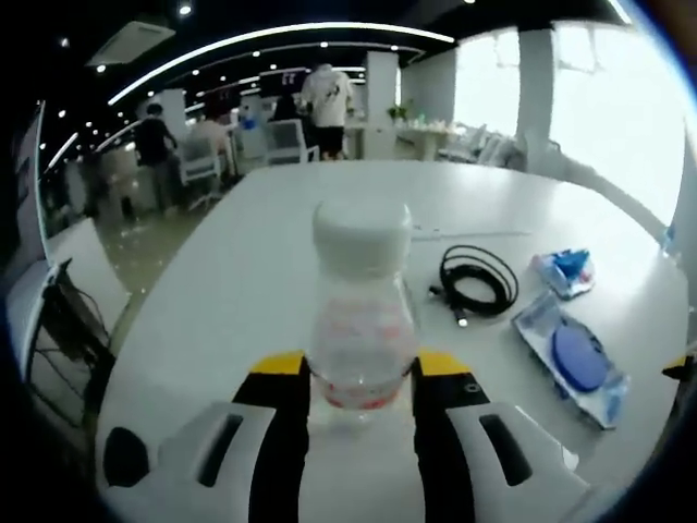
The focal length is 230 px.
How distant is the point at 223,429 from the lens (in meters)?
0.046

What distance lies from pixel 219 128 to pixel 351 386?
298.3 cm

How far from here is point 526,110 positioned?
1.849 m

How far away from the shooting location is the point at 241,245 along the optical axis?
0.366m

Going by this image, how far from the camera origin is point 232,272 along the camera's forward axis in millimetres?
306

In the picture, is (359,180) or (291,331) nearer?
(291,331)

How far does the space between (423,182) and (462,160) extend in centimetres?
186.2

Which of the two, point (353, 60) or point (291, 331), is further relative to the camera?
point (353, 60)

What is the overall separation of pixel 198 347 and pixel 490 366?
312 mm

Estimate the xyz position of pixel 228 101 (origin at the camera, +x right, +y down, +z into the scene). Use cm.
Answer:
(-173.2, -206.3, 222.4)

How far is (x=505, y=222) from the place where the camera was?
0.442 metres

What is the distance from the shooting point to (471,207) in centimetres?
50.0

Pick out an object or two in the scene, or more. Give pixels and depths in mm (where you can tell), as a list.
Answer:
- water bottle (362, 316)
- bench (261, 251): 352 mm

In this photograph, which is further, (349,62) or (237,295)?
(349,62)

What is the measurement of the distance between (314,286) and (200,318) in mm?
156

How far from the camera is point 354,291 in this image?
0.070m

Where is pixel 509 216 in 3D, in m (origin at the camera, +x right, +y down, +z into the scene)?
(0.373, -0.098, 0.475)

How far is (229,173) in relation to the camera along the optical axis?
276.4 centimetres
